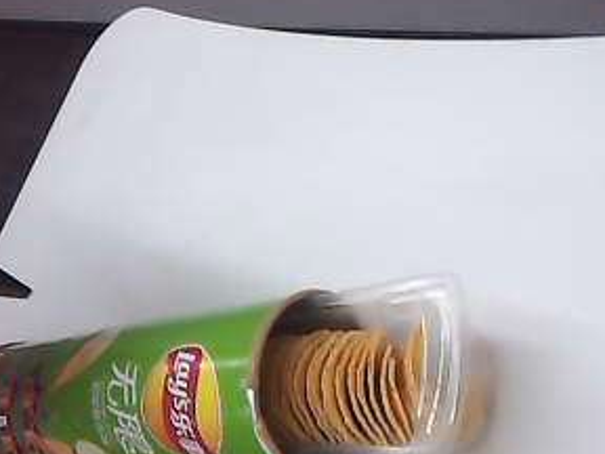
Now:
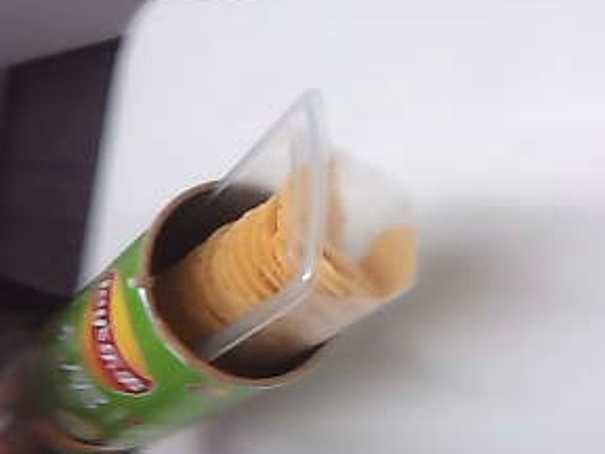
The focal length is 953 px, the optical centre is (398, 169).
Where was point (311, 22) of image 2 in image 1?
[310, 78]
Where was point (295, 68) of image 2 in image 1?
[283, 115]
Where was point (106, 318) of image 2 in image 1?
moved
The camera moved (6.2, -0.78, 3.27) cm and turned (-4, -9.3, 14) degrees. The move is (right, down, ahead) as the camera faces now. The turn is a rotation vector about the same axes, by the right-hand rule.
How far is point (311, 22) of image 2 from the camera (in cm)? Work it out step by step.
Same point in image 1: (310, 78)
Lens distortion: small
With the camera's turn undone = (310, 78) rotated by (4, 9.3, -14) degrees = (436, 17)
Shift in x = 436 − 311 = 125 px
Pixels from centre = 436 − 398 = 38 px
Depth = (focal length × move right − pixels from centre × move ahead) / shift = (953 × 6.2 − 38 × 3.27) / 125 = (5908.6 − 124.26) / 125 = 5784.34 / 125 = 46.3 cm
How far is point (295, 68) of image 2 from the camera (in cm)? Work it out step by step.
Same point in image 1: (283, 115)
Lens distortion: small
With the camera's turn undone = (283, 115) rotated by (4, 9.3, -14) degrees = (419, 60)
Shift in x = 419 − 295 = 124 px
Pixels from centre = 419 − 398 = 21 px
Depth = (focal length × move right − pixels from centre × move ahead) / shift = (953 × 6.2 − 21 × 3.27) / 124 = (5908.6 − 68.67) / 124 = 5839.93 / 124 = 47.1 cm
